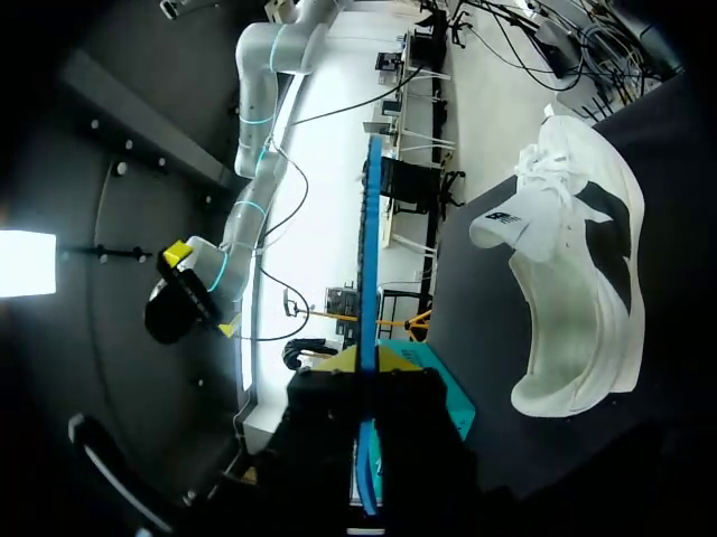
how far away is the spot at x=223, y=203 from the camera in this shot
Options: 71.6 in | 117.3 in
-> 117.3 in
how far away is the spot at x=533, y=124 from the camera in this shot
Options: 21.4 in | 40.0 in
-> 40.0 in
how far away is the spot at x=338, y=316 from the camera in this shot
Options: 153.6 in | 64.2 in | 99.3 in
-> 99.3 in
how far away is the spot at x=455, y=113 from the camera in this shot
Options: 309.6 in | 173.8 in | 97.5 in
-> 97.5 in
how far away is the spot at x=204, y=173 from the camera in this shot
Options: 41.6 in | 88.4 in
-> 88.4 in
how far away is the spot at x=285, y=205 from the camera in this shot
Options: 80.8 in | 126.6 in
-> 126.6 in
